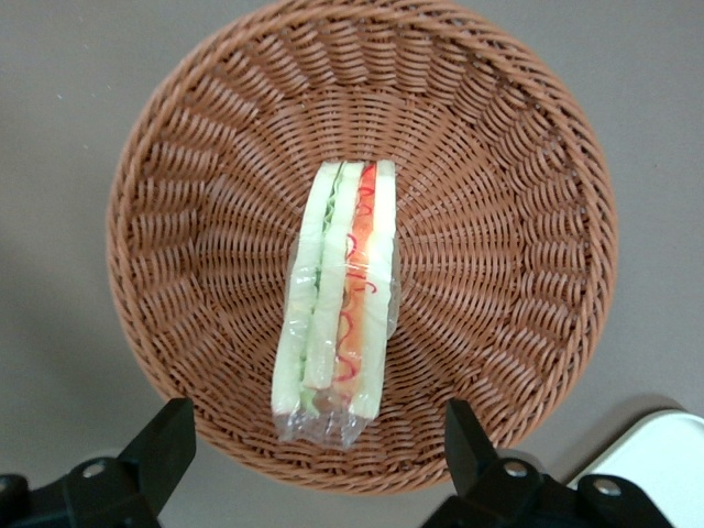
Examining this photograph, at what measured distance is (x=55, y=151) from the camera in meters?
0.298

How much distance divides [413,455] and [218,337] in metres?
0.154

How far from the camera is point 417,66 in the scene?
0.810 ft

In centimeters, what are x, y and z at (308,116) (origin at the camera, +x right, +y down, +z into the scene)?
(-3.0, -9.9, 27.4)

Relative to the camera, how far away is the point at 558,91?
0.721 ft

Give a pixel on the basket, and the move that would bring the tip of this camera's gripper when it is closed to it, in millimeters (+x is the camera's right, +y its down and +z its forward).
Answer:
(499, 220), offset (106, -84, 112)

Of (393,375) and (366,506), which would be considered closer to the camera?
(393,375)

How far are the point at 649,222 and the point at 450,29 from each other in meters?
0.187

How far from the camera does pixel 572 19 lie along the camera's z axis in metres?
0.267

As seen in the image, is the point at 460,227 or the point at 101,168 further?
the point at 101,168

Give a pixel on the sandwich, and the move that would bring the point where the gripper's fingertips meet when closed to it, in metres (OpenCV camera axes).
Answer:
[342, 296], offset (0.006, -0.040, 0.037)

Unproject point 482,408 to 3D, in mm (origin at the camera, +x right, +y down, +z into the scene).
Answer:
(81, 88, 270)

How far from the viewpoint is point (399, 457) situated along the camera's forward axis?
0.273 metres

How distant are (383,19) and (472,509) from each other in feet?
0.739

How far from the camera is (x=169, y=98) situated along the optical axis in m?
0.233

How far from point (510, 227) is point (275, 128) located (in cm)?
16.5

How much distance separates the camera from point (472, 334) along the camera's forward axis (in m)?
0.289

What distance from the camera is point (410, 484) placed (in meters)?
0.264

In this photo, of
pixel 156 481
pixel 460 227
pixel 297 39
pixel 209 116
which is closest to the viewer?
pixel 156 481
